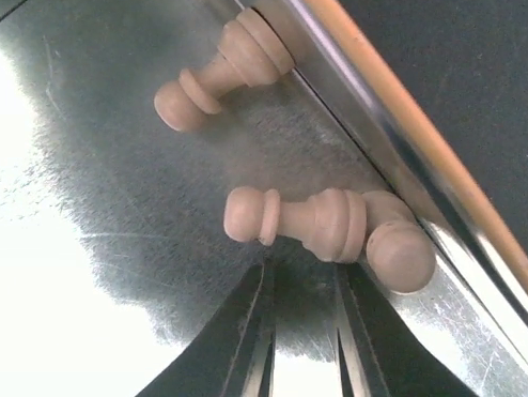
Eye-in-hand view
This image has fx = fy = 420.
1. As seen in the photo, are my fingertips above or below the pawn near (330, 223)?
below
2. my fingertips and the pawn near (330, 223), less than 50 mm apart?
yep
